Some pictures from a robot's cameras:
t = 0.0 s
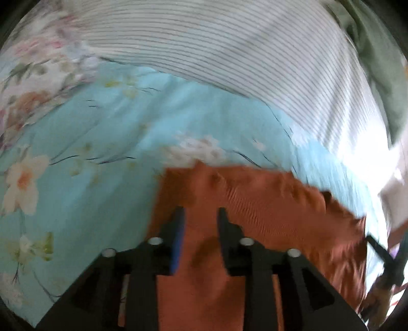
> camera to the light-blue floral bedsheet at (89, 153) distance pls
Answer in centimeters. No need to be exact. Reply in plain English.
I'd estimate 13 cm.
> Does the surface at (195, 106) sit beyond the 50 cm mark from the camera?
nope
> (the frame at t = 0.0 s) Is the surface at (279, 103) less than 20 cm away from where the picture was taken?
nope
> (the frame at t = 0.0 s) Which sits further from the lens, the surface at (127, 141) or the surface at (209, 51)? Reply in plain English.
The surface at (209, 51) is further away.
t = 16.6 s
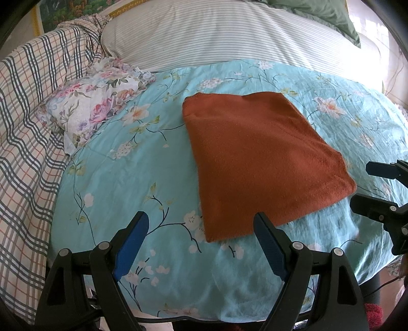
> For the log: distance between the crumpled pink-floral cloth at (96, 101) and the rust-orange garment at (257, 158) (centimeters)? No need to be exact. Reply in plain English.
I get 48 cm.
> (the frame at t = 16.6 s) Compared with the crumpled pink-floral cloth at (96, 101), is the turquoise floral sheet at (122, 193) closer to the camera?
yep
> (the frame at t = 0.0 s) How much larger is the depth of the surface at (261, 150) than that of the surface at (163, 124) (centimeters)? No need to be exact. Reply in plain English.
That's about 3 cm.
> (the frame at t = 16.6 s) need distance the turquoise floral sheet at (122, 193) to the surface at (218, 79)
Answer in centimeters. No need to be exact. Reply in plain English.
I'd say 42 cm.
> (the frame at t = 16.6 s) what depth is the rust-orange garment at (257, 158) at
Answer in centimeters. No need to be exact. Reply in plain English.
I'd say 20 cm.
